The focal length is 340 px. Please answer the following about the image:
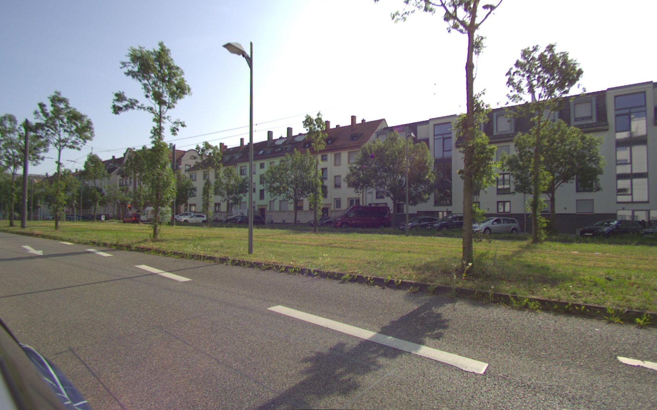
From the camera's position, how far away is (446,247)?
523 inches

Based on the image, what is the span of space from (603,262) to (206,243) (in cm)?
1325

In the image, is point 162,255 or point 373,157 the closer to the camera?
point 162,255

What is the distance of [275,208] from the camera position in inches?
2164

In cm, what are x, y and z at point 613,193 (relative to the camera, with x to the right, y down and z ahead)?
(2541, -91, 2993)

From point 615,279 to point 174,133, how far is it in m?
16.2

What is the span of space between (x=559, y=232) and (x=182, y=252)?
2554 cm

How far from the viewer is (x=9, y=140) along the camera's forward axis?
2866 cm

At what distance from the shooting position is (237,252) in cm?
1048

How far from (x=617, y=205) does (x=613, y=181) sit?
6.78 feet

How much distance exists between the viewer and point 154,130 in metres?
14.6

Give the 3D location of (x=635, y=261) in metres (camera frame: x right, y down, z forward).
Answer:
(8.62, 1.55, 9.41)

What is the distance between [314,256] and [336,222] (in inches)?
932

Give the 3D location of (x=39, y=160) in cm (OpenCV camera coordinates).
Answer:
(-2768, -412, 3330)

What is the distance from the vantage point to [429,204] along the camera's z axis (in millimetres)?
39794

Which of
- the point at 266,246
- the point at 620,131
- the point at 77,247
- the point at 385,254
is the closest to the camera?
the point at 385,254

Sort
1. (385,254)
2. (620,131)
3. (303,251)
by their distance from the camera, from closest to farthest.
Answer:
(385,254) → (303,251) → (620,131)

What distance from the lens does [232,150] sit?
69.4 m

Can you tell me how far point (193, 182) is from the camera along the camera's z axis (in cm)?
6936

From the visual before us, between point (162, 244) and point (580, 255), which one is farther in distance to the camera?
point (162, 244)

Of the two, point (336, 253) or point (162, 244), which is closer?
point (336, 253)

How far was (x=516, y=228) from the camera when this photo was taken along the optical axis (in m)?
26.7

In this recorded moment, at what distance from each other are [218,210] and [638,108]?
2371 inches
